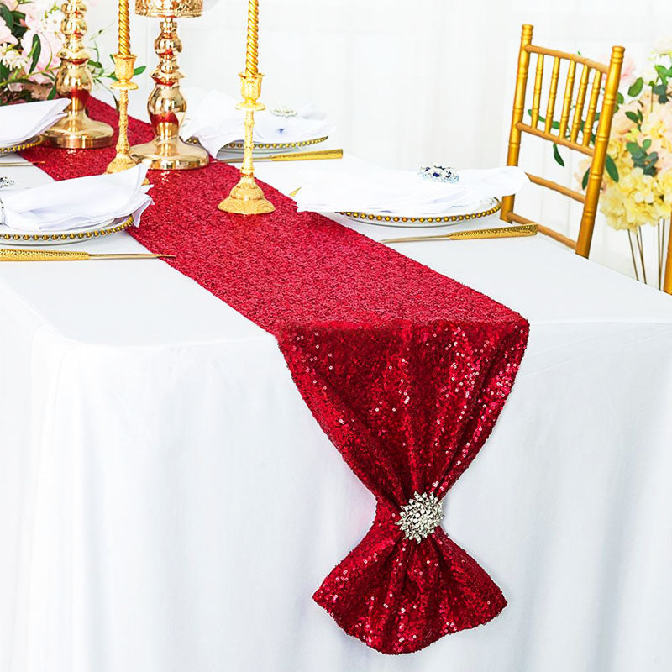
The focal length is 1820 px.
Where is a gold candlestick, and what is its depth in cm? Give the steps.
Pixel: (123, 90)
Endpoints: (119, 171), (126, 55)
Apparent span = sqrt((126 - 119)^2 + (171 - 55)^2) = 116 px
Physical span: about 18.2 cm
Distance = focal length * physical span / apparent span = 1820 * 18.2 / 116 = 285.6 cm
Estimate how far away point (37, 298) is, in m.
2.254
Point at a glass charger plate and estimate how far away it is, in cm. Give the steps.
Pixel: (431, 220)
Endpoints: (338, 213), (500, 208)
Apparent span = sqrt((500 - 338)^2 + (213 - 208)^2) = 162 px
Physical span: about 23.7 cm
Distance = focal length * physical span / apparent span = 1820 * 23.7 / 162 = 266.3 cm
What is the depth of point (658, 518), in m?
2.353
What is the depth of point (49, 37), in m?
3.243
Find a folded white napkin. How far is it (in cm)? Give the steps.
Pixel: (406, 191)
Endpoints: (296, 198), (527, 181)
Apparent span = sqrt((527 - 296)^2 + (198 - 181)^2) = 232 px
Physical span: about 34.4 cm
Distance = focal length * physical span / apparent span = 1820 * 34.4 / 232 = 269.9 cm
